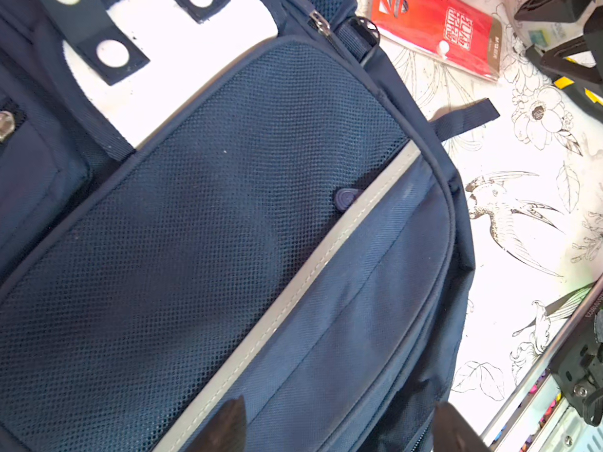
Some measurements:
Is the horizontal gap from the red pack to the left edge bigger than half the image width?
Answer: yes
Would a rule saying the gripper must be to the left of the red pack, in the camera's view, be satisfied?
Answer: yes
